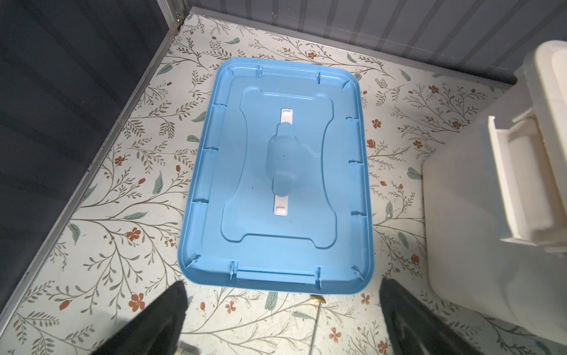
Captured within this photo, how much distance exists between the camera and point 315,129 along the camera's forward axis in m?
0.324

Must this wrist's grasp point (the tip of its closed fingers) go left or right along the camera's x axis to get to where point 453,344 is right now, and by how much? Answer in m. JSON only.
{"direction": "right", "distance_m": 0.052}

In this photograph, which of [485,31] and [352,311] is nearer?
[352,311]

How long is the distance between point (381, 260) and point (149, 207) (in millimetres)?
321

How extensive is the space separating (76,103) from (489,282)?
535 mm

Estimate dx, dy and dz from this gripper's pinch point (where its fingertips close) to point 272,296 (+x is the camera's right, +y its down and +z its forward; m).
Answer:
(-0.013, 0.086, 0.151)

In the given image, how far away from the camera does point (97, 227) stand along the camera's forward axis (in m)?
0.257

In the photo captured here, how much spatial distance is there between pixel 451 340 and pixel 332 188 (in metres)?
0.234

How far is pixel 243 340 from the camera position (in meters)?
0.229

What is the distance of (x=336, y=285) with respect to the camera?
25.0cm

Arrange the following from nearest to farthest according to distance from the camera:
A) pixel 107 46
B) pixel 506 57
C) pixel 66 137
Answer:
pixel 66 137 → pixel 107 46 → pixel 506 57

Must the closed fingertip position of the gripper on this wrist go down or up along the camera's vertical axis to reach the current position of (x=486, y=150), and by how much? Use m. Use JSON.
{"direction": "up", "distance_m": 0.072}

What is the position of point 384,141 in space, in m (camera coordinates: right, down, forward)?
(0.168, -0.057, 0.331)

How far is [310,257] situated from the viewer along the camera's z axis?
0.845 ft

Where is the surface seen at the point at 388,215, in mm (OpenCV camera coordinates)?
(152, 51, 289)

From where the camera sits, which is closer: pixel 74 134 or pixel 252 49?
pixel 74 134

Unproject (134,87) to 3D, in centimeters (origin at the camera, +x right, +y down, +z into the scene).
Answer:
(-28.8, -16.2, 38.3)

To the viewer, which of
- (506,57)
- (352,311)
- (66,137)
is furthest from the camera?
(506,57)

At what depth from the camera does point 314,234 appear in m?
0.269

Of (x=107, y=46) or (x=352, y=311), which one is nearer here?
(x=352, y=311)

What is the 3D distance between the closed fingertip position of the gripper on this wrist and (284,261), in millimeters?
167

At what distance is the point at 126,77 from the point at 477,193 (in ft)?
1.764

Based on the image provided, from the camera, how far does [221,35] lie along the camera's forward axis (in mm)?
384

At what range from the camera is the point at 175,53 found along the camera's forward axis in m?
0.361

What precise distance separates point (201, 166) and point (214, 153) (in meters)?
0.026

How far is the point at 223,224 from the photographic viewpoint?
0.265m

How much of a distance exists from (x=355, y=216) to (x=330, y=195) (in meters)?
0.044
